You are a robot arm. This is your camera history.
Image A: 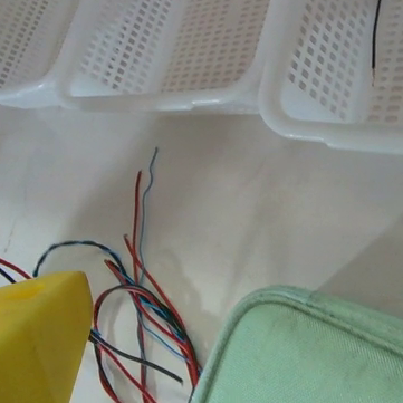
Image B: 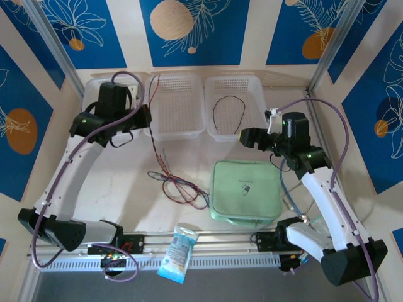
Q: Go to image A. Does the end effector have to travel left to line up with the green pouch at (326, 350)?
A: no
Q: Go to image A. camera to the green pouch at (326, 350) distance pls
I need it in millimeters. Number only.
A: 245
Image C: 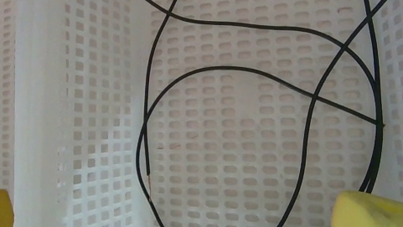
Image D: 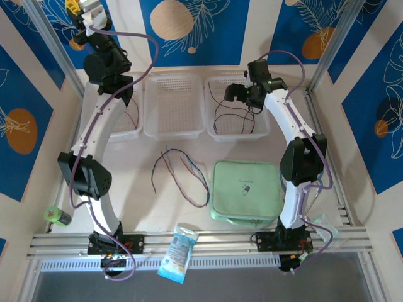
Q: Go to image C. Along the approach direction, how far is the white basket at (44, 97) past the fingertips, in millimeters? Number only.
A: 127
